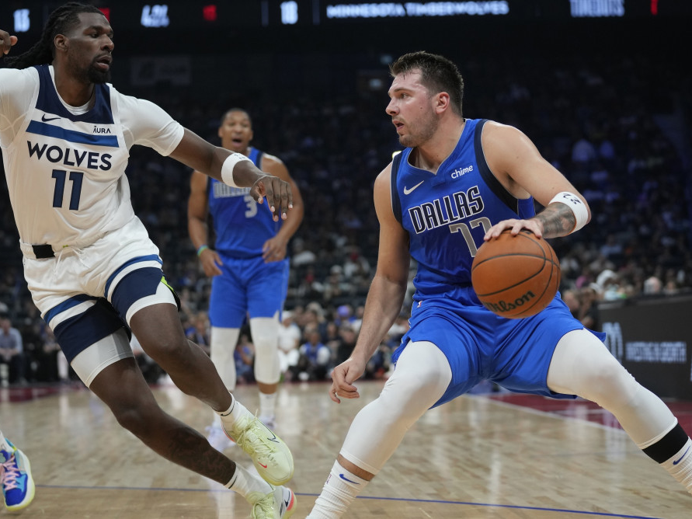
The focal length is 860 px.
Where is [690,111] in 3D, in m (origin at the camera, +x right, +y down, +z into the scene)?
(9.28, -3.98, 23.04)

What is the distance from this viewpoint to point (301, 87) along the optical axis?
1001 inches

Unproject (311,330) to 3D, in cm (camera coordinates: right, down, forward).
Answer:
(-63, 128, 1544)

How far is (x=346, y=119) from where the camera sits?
24328mm

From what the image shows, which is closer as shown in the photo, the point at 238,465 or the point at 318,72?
the point at 238,465

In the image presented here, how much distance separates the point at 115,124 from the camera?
3.64 meters

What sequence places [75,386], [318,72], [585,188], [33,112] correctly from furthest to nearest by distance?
[318,72], [585,188], [75,386], [33,112]

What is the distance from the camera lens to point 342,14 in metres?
19.5

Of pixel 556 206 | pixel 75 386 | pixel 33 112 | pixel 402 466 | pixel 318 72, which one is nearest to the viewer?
pixel 556 206

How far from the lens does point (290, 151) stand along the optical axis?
76.4 feet

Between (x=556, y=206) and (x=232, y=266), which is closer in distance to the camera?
(x=556, y=206)

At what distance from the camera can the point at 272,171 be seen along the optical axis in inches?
258

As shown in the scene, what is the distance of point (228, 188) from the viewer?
21.8ft

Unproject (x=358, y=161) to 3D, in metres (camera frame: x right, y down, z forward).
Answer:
(0.33, -2.62, 23.00)

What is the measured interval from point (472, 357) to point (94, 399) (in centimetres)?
1016

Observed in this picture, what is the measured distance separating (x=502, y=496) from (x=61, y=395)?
10.6 meters

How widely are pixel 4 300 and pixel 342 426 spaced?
1292cm

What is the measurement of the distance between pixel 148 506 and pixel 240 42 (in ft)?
64.6

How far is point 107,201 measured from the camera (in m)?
3.64

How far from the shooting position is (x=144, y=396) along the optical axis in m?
3.43

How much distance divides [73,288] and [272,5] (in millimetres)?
17072

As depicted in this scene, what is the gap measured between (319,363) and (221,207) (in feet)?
30.2

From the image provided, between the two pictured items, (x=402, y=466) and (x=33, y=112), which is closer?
(x=33, y=112)
